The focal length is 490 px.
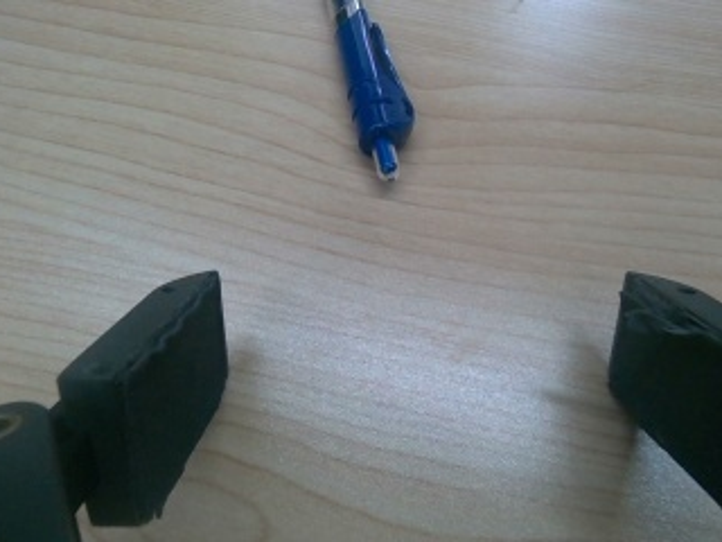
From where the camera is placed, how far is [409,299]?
0.11m

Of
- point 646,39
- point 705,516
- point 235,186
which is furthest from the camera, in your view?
point 646,39

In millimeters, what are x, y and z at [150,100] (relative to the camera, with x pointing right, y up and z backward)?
(-61, 49, -143)

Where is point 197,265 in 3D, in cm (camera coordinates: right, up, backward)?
(-3.8, 0.1, -11.7)

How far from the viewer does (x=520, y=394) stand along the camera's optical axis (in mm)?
101

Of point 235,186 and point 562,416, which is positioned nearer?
point 562,416

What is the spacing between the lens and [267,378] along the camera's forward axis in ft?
0.34

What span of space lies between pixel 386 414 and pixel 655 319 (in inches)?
2.06

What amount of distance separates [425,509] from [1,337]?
98 millimetres

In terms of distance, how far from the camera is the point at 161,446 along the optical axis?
0.07 metres

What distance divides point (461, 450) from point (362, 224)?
56 mm

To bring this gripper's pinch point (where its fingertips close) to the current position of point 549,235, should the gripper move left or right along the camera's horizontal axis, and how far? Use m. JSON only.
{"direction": "right", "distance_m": 0.034}

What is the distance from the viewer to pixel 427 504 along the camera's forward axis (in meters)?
0.09

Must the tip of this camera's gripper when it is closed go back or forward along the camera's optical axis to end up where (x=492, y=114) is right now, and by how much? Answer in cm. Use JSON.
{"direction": "forward", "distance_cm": 2.6}

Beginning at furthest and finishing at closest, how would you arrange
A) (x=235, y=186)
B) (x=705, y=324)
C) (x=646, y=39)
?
(x=646, y=39) > (x=235, y=186) > (x=705, y=324)

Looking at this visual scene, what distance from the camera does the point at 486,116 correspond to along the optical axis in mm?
137

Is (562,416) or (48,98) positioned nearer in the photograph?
(562,416)

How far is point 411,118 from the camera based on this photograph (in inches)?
4.96

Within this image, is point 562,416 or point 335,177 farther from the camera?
point 335,177

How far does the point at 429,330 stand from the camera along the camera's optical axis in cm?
10.8

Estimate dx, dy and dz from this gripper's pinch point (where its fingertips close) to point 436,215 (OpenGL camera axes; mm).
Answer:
(7, 20, -9)

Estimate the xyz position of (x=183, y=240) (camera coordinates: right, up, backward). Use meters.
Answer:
(-0.043, 0.007, -0.120)

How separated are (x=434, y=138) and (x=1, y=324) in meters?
0.11

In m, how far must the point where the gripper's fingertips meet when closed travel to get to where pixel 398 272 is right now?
0.007

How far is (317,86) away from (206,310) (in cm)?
8.7

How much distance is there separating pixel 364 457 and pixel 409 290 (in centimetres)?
3.7

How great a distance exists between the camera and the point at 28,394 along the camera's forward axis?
104 mm
